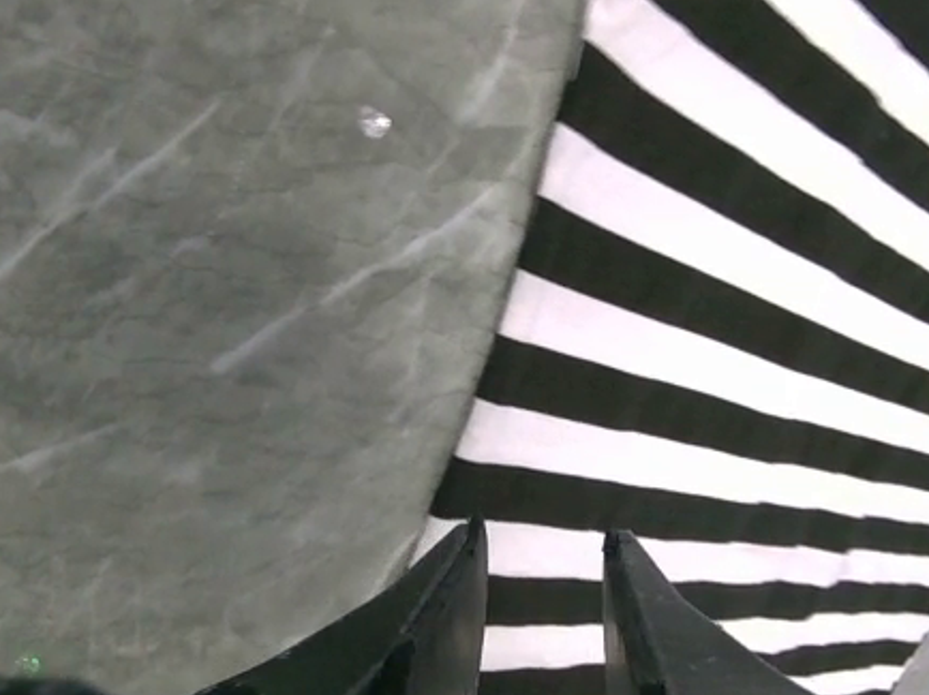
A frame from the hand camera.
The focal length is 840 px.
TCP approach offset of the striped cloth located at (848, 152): 7.2 inches.
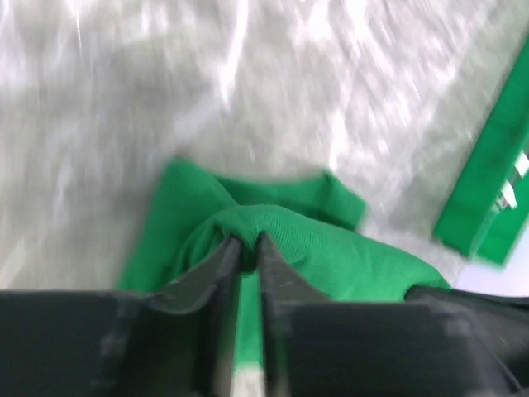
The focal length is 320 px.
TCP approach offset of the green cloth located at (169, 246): 0.6 inches.
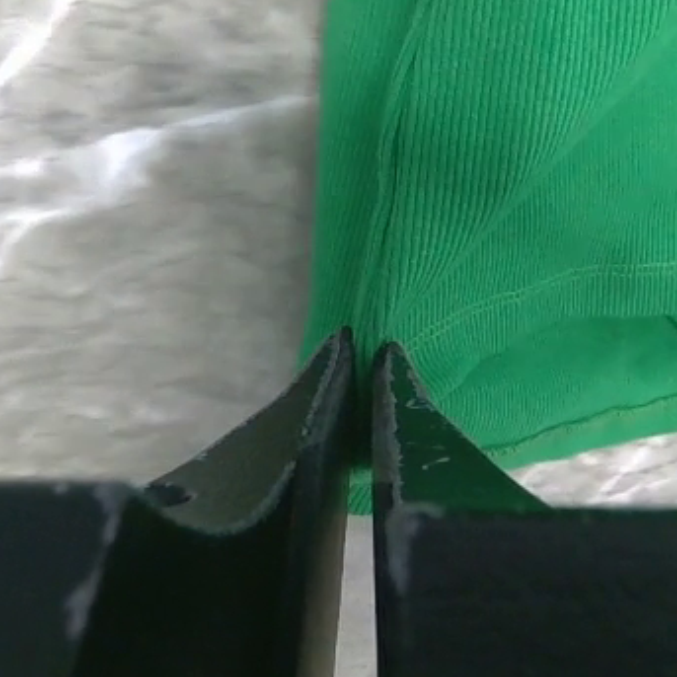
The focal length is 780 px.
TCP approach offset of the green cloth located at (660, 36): 2.7 inches.
